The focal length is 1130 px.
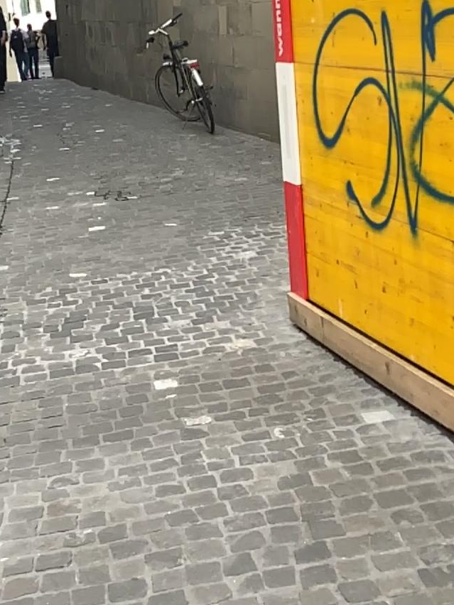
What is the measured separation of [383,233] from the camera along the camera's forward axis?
3.99m

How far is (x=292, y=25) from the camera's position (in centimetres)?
441

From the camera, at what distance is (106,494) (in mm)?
3504

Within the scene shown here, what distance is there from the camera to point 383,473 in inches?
136

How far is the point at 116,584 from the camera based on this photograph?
2971mm

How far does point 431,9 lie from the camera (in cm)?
339
